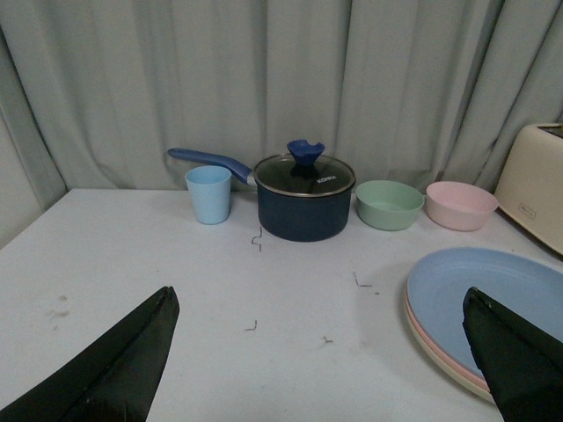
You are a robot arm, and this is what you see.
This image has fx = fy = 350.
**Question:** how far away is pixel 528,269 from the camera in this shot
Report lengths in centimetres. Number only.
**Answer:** 47.0

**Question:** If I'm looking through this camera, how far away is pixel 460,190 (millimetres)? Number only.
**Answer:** 682

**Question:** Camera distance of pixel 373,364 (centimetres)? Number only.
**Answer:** 37.5

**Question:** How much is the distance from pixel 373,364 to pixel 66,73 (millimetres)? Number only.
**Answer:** 631

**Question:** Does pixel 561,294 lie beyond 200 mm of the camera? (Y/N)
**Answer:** Y

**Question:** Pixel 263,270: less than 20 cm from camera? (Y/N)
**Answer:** N

